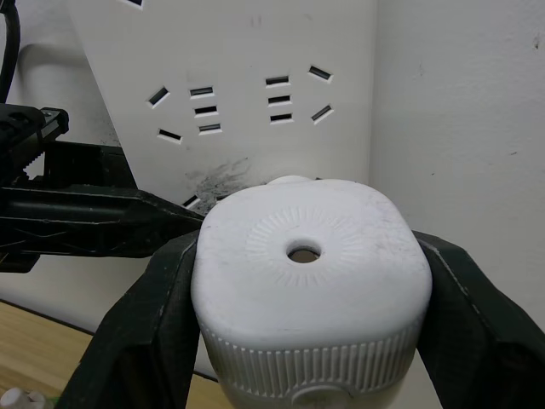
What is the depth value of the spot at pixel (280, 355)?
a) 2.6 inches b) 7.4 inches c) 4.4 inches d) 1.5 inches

a) 2.6 inches

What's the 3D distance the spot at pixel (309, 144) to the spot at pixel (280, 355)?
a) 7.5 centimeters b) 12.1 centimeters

a) 7.5 centimeters

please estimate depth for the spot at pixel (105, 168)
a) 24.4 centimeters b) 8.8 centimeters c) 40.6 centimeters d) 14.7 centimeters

d) 14.7 centimeters

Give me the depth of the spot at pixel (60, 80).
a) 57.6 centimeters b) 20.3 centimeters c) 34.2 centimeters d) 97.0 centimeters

b) 20.3 centimeters

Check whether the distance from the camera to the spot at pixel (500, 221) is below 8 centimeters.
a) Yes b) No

b) No

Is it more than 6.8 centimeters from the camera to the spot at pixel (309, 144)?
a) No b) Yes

b) Yes

